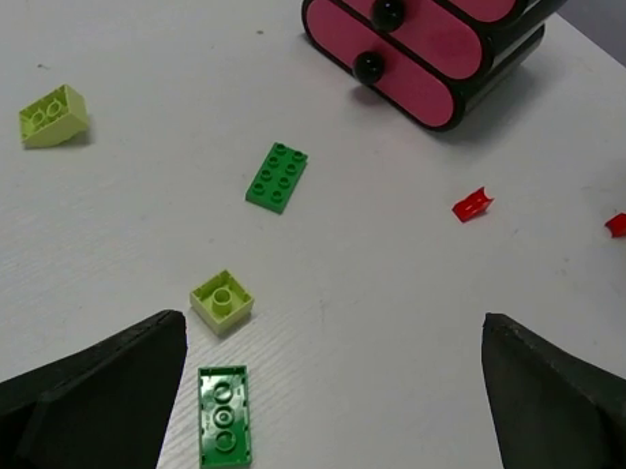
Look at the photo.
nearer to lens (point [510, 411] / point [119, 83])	Point [510, 411]
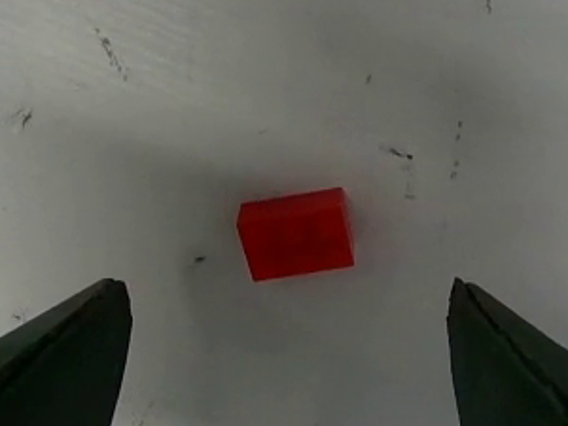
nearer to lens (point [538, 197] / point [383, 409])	Point [538, 197]
